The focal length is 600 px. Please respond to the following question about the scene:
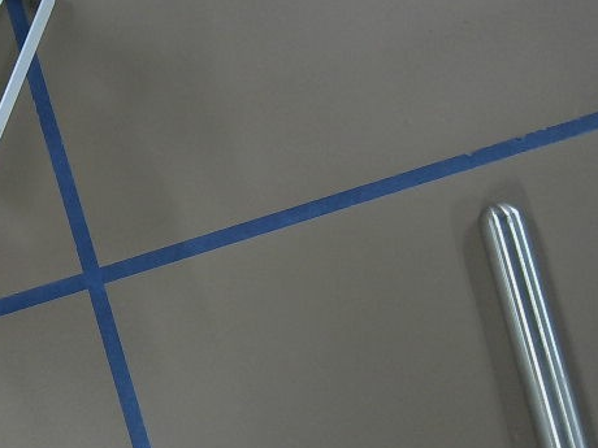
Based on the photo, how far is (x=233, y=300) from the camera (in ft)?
1.17

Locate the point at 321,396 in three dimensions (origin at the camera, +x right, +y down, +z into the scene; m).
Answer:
(0.013, 0.100, 0.356)

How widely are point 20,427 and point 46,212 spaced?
12.6 centimetres

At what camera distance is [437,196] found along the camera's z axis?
36.3 cm

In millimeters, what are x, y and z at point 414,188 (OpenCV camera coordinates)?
(68, -21, 363)

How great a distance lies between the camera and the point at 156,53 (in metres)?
0.36

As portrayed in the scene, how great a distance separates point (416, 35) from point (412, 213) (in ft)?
0.35

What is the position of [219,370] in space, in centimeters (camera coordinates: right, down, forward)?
(-4.7, 8.5, 35.3)

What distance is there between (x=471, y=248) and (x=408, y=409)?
0.10 m

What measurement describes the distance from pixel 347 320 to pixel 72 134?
0.20 m

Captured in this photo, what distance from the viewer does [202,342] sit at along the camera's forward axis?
35.3 cm

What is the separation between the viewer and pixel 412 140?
0.36m

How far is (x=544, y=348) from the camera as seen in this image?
1.174ft

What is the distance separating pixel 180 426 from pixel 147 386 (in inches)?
1.17

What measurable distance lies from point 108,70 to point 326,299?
0.19 m

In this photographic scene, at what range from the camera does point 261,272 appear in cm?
35.6

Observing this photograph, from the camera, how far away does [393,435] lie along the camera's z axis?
35.7 centimetres

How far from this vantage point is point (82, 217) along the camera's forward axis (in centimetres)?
35.2
